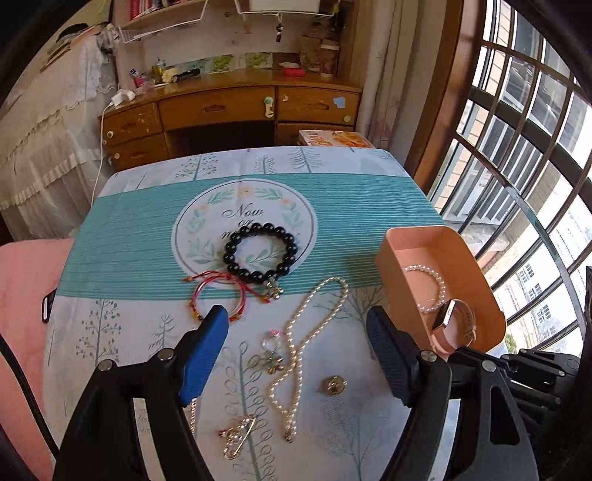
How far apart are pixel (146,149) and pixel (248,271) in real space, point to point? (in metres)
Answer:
I'd say 0.977 m.
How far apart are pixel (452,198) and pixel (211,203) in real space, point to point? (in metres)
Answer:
I'd say 0.774 m.
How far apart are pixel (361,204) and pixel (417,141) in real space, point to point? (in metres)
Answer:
I'd say 0.582 m.
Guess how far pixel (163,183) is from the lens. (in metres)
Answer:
I'd say 0.362 m.
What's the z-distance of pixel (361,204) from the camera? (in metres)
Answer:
Somewhere near 0.343 m.
